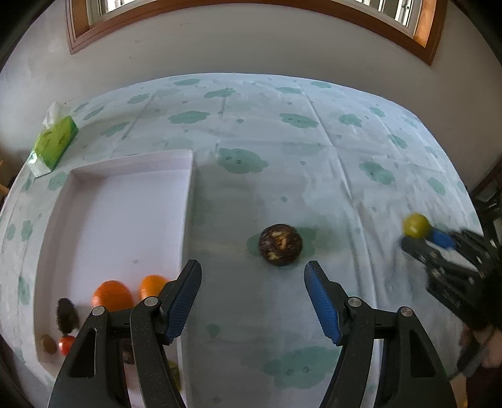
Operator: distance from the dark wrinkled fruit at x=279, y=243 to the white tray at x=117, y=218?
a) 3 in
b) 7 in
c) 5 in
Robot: b
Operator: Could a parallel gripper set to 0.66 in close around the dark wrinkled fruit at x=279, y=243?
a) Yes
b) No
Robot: b
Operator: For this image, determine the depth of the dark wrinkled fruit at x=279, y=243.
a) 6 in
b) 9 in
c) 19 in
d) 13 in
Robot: a
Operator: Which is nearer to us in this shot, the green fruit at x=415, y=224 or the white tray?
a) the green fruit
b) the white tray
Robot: a
